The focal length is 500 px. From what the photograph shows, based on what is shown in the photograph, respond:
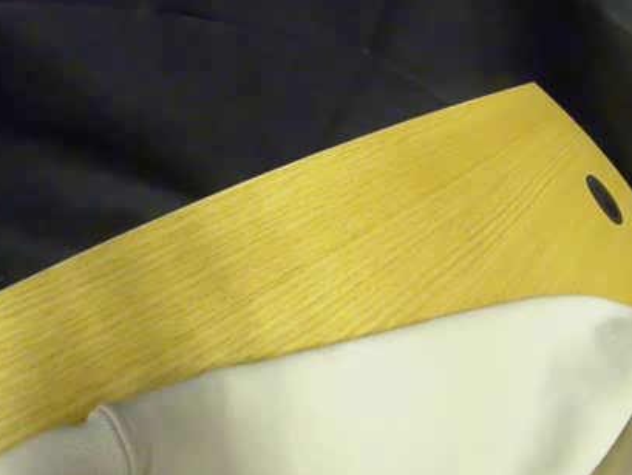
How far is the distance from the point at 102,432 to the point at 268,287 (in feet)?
0.299

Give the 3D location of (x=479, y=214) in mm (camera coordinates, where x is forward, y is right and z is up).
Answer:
(290, 101, 20)

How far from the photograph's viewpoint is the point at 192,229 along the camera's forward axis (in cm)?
19.5

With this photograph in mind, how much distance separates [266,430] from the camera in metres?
0.158

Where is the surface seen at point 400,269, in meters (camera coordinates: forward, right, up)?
(0.233, 0.041, -0.015)

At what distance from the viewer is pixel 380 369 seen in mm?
193

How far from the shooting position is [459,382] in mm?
209

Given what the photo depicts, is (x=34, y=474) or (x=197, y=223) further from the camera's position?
(x=197, y=223)

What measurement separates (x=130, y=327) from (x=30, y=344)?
36mm

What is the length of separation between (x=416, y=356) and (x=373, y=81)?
61.0 cm

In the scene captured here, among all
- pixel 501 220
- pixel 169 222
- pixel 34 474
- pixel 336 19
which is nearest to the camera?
pixel 34 474

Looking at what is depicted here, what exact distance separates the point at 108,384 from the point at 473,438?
6.24 inches

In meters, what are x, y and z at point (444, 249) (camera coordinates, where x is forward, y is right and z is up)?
(0.256, 0.068, -0.004)

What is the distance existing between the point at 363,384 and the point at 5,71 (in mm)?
681

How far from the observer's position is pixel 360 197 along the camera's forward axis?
9.79 inches

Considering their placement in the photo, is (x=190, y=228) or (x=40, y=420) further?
(x=190, y=228)

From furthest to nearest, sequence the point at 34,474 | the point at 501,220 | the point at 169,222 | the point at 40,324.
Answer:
the point at 501,220
the point at 169,222
the point at 40,324
the point at 34,474

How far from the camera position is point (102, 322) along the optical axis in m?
0.156

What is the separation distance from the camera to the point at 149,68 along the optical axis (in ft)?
2.108

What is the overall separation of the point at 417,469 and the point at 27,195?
0.872 m

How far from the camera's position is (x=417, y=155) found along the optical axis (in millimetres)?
293

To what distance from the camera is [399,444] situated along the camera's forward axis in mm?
179

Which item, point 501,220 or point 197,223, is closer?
point 197,223
